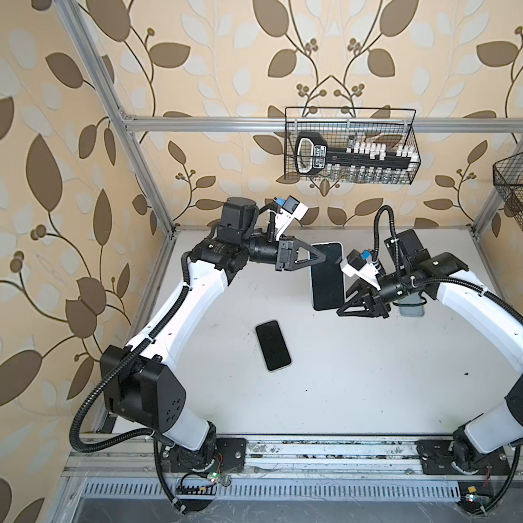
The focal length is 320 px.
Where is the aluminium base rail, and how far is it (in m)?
(378, 457), 0.759 m
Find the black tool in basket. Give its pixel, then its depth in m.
(313, 154), 0.847 m
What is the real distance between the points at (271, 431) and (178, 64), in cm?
95.7
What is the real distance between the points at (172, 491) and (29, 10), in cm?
105.5
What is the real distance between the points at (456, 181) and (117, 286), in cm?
113.4
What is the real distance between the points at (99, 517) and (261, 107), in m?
1.056
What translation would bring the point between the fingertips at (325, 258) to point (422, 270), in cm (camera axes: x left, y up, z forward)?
-16.8, -2.2, -8.7
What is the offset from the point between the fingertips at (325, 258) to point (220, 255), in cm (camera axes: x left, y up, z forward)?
19.0, 0.4, -10.8
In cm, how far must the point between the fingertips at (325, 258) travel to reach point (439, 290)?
22.6
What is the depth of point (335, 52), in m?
0.802
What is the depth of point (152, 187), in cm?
111.0
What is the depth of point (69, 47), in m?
0.772
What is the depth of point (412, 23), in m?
0.756
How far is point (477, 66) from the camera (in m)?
0.826
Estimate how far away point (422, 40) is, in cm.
78.4
